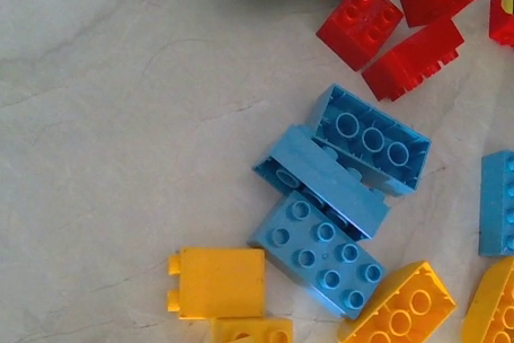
Q1. How long is the mixed legos located at 328,254 in reality? Answer in centimeters.
A1. I'd say 6.5 centimeters.

Q2. will need to grip the mixed legos located at 328,254, how wide is it
Answer in centimeters.
A2. It measures about 3.2 centimeters.

Q3. Along the viewing direction, how far away is the mixed legos located at 328,254? Answer in centimeters.
A3. The depth is 21.6 centimeters.

